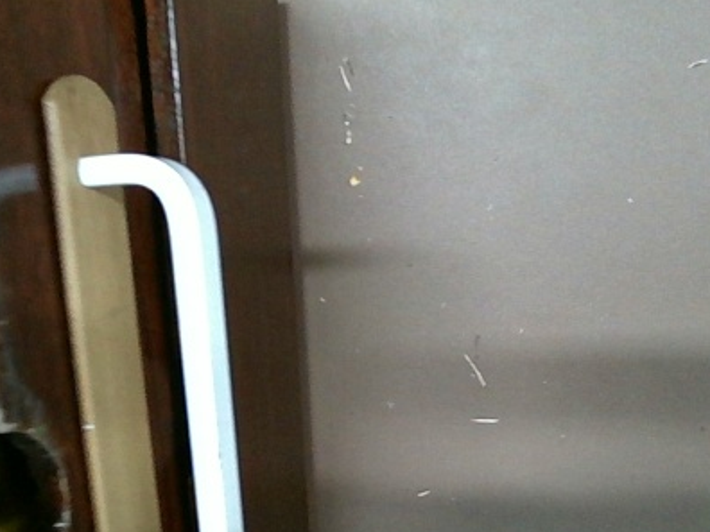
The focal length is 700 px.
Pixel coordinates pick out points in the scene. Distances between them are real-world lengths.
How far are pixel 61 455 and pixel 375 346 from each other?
0.180m

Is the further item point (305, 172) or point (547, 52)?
point (305, 172)

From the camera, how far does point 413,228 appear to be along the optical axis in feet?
1.028

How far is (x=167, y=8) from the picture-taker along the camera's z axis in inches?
8.27

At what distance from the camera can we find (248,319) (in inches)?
10.36

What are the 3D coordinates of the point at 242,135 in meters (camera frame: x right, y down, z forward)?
(-0.042, -0.049, 0.264)

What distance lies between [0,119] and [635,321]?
0.819ft

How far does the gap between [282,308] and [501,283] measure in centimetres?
9.6

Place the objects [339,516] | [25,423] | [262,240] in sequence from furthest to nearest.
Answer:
[339,516] > [262,240] > [25,423]

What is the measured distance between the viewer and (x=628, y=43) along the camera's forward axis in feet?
0.941

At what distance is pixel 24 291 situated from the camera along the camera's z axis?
5.98 inches

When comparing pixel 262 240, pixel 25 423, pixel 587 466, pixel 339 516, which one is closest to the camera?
pixel 25 423

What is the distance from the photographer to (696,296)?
0.953ft

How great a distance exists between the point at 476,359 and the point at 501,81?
0.118m

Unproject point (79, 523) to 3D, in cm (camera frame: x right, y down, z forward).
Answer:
(-7.1, 6.6, 16.8)

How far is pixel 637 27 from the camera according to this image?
0.286 metres

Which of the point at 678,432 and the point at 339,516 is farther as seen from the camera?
the point at 339,516

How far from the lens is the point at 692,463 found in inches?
11.67

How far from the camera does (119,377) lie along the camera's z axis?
0.185 metres

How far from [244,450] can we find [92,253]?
109 mm

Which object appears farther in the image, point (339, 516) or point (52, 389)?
point (339, 516)

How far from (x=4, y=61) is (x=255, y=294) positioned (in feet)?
0.460

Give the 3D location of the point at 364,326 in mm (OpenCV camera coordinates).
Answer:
(4, 29, 323)
